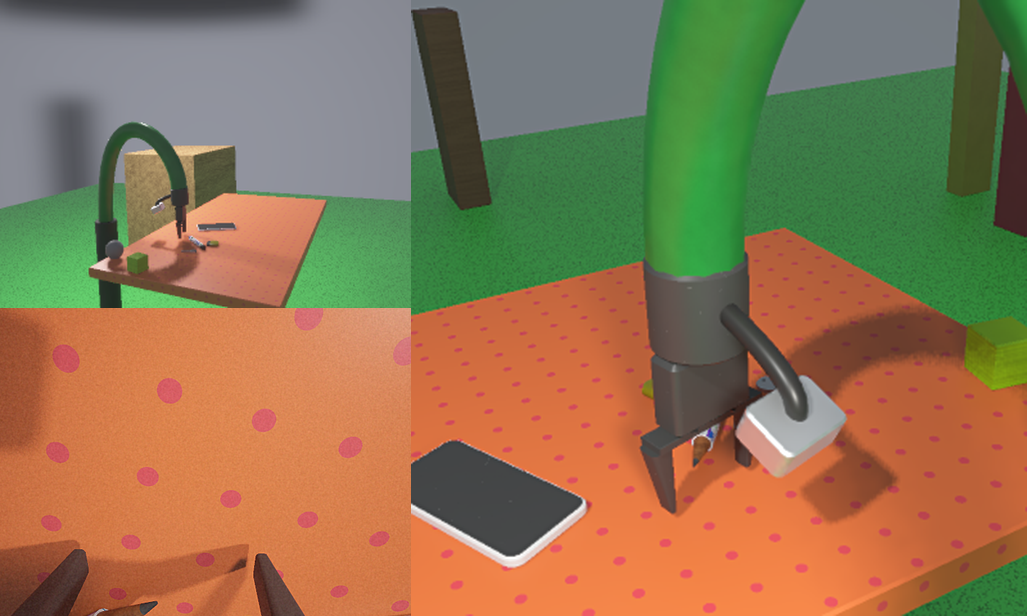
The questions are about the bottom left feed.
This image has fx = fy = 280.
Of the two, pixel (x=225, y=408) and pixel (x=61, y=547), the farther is pixel (x=61, y=547).
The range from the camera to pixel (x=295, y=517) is 4.3 in.
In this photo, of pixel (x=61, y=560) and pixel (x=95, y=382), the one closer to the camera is pixel (x=95, y=382).
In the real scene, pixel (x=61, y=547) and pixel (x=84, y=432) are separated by 2.1 in, point to point.
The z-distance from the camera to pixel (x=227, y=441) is 3.8 in.
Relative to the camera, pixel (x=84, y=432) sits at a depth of 3.7 in.
